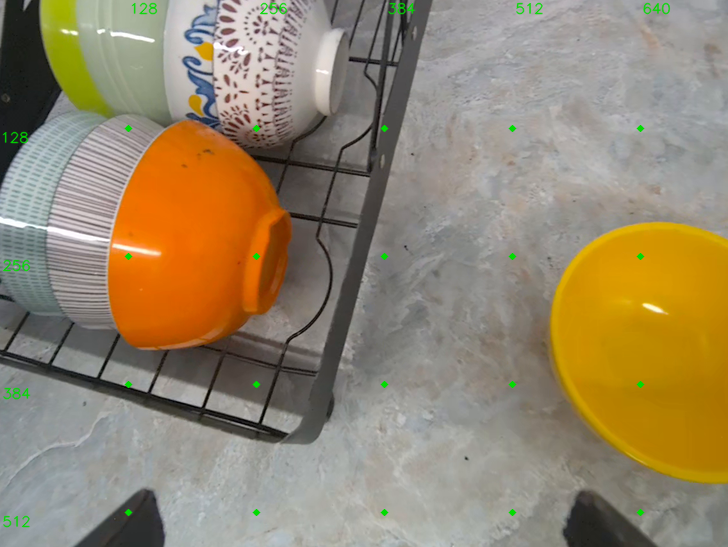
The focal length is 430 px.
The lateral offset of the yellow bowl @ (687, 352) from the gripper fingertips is 17.5 centimeters to the right.
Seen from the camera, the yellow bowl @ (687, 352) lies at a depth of 23.8 centimeters.
